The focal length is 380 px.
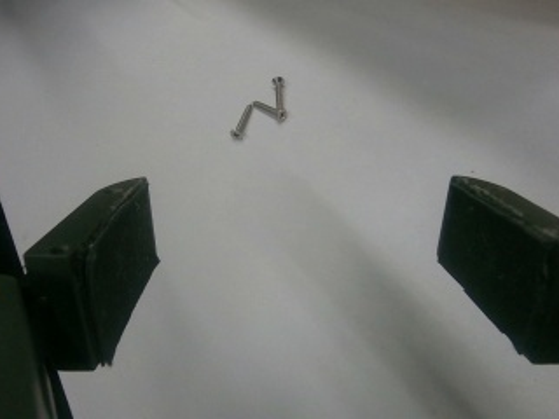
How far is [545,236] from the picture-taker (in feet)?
0.234

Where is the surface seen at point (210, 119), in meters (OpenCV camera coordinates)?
(-0.040, -0.051, 0.217)

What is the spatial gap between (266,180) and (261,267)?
45 millimetres

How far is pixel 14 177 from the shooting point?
0.795 ft

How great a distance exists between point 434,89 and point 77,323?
0.587 feet

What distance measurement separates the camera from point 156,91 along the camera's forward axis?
0.802 ft

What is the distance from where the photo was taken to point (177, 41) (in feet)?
0.884

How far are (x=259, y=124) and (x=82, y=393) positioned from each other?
15.0 centimetres

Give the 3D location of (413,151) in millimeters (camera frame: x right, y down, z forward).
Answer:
(59, -26, 169)

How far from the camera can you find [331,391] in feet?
0.425

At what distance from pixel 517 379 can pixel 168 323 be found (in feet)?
0.418

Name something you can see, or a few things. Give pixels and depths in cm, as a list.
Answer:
- screws (262, 109): 20.9 cm

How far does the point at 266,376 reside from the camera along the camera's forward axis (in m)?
0.138

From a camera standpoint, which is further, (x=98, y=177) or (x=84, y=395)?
(x=98, y=177)

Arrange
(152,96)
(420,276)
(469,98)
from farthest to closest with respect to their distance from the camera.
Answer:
(152,96) → (469,98) → (420,276)

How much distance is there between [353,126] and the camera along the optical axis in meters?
0.186

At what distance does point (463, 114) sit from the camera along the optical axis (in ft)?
0.564

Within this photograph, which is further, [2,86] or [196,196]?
[2,86]
